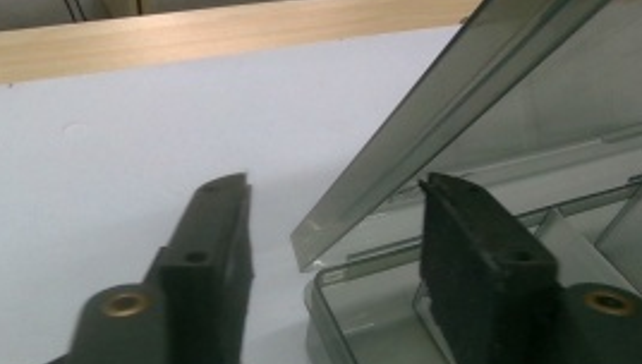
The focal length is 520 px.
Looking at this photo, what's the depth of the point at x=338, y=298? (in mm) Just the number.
166
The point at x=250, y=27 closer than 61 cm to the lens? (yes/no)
yes
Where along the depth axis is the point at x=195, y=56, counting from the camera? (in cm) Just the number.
35.2
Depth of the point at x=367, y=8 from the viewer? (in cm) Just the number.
44.0
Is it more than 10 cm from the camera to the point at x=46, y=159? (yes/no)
yes
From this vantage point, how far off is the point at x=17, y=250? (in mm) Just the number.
196
